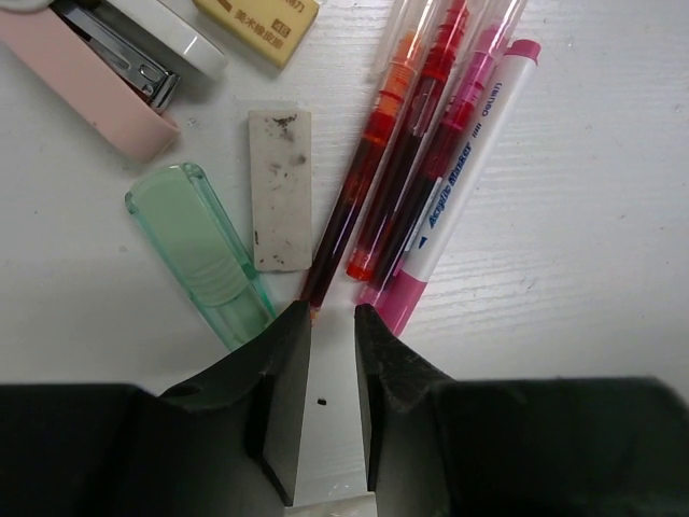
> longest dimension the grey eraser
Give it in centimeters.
about 5.4 cm
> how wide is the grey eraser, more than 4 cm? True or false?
false
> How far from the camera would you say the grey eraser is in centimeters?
about 13.7 cm
